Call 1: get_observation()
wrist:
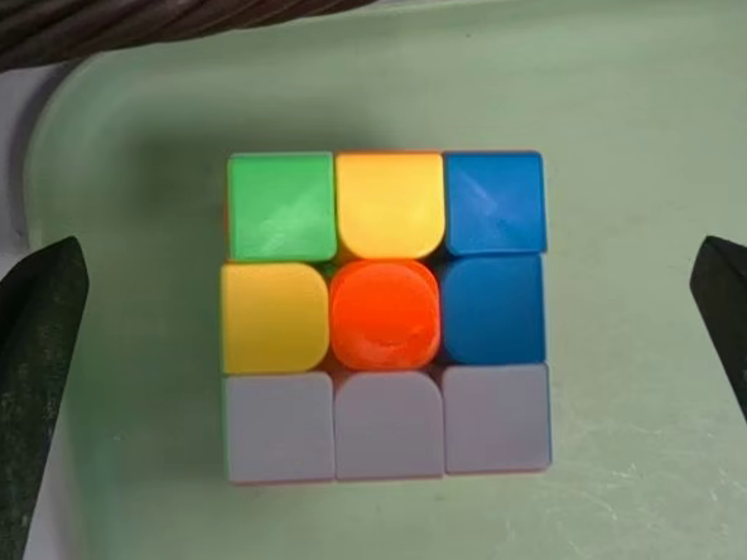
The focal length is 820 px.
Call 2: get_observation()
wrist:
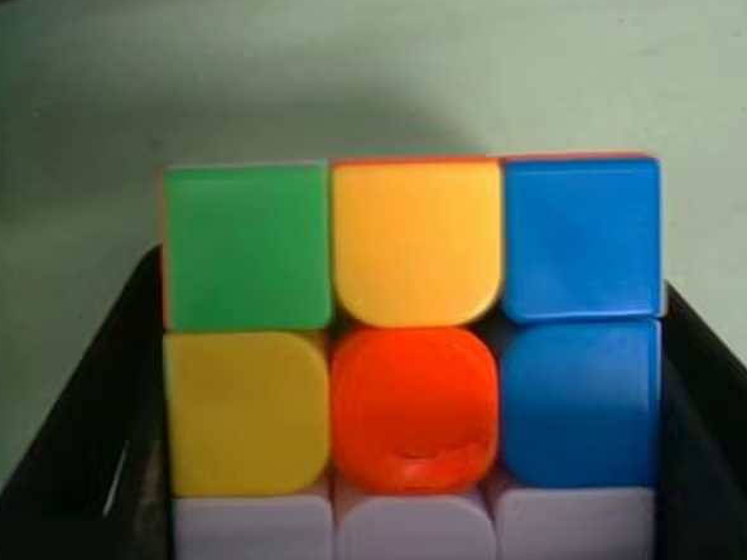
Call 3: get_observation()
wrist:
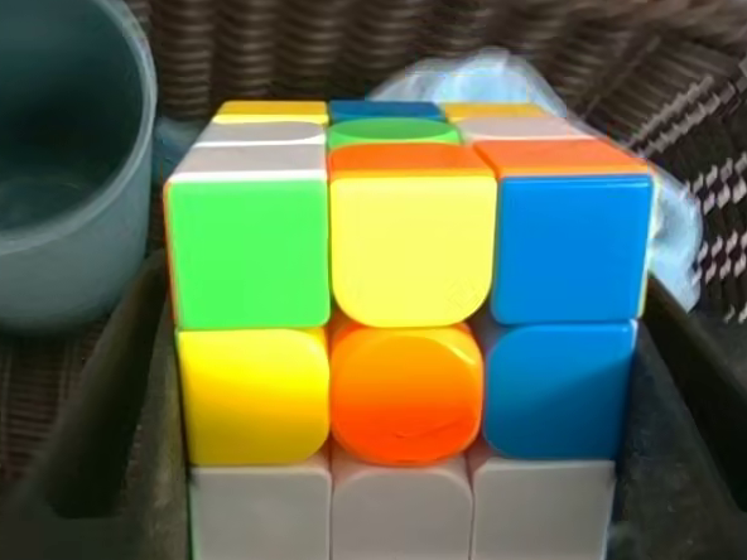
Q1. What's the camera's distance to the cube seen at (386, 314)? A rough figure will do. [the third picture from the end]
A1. The cube seen at (386, 314) appears at a camera distance of 5 inches.

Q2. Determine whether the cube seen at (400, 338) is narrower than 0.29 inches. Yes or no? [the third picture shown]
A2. No

